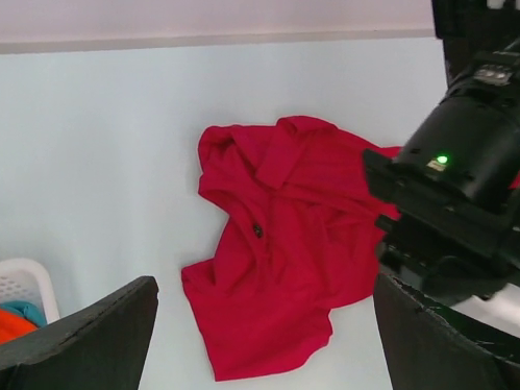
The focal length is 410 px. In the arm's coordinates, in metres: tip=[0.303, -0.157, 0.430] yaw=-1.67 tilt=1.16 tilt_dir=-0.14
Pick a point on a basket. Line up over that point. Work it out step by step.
Basket: pixel (7, 281)
Spot straight below the gripper: (246, 333)
Error right in the image ≈ -0.279 m
Error up in the image ≈ 0.057 m
Image right, in the arm's axes = (cos(yaw), sin(yaw)) = (cos(-1.67), sin(-1.67)) = (-0.099, -0.995)
Image up, in the arm's axes = (-sin(yaw), cos(yaw)) = (0.995, -0.099)
Move = error right × image right + error up × image up = -0.279 × (-0.099, -0.995) + 0.057 × (0.995, -0.099) = (0.084, 0.272) m
New position = tip + move = (0.303, -0.157) + (0.084, 0.272) = (0.387, 0.115) m
Distance to move = √(0.084² + 0.272²) = 0.285 m
Lined up before moving (within 0.02 m)? 0.285 ≥ 0.02, so no
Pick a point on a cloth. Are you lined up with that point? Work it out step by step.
Cloth: pixel (294, 258)
Spot straight below the gripper: (246, 333)
Error right in the image ≈ 0.067 m
Error up in the image ≈ 0.102 m
Image right, in the arm's axes = (cos(yaw), sin(yaw)) = (cos(-1.67), sin(-1.67)) = (-0.099, -0.995)
Image up, in the arm's axes = (-sin(yaw), cos(yaw)) = (0.995, -0.099)
Move = error right × image right + error up × image up = 0.067 × (-0.099, -0.995) + 0.102 × (0.995, -0.099) = (0.095, -0.077) m
New position = tip + move = (0.303, -0.157) + (0.095, -0.077) = (0.398, -0.234) m
Distance to move = √(0.095² + (-0.077)²) = 0.122 m
Lined up (within 0.02 m)? 0.122 ≥ 0.02, so no
